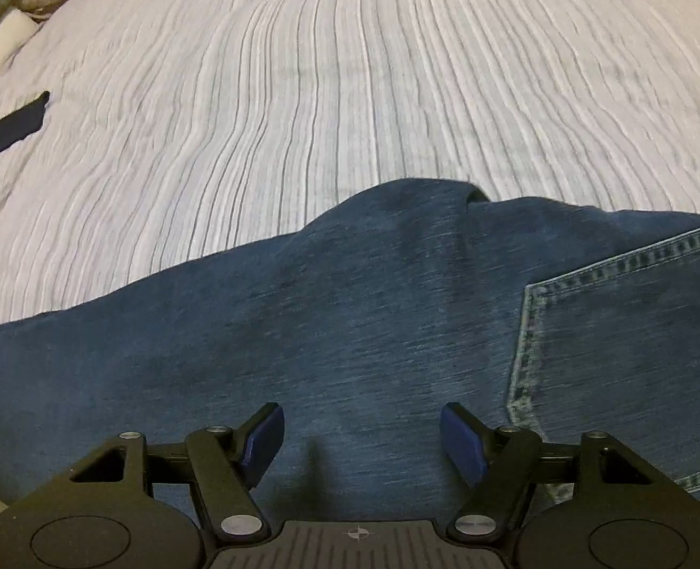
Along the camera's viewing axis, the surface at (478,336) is 0.18 m out.
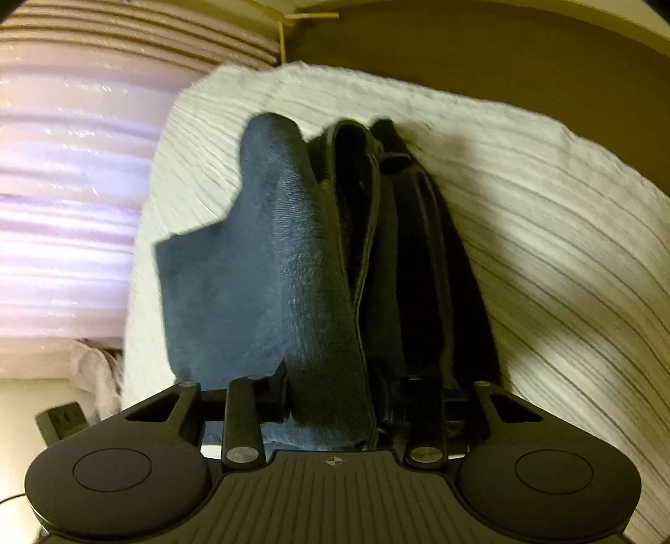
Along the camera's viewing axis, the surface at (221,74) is 0.63 m out.
